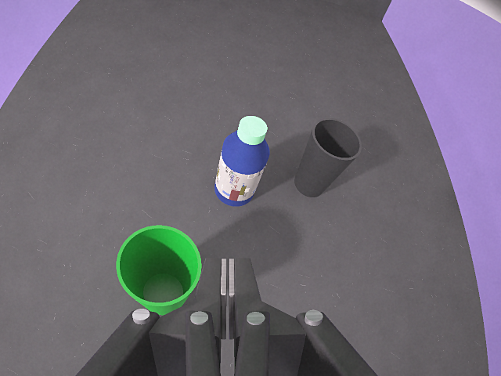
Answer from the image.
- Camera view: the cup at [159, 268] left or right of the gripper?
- left
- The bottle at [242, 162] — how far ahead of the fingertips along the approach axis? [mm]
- 253 mm
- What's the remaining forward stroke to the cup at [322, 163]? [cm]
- 27.9 cm
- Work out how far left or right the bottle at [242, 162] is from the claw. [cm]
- right: 1.4 cm
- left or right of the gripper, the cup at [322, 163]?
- right
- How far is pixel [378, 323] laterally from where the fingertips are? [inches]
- right: 7.5 in
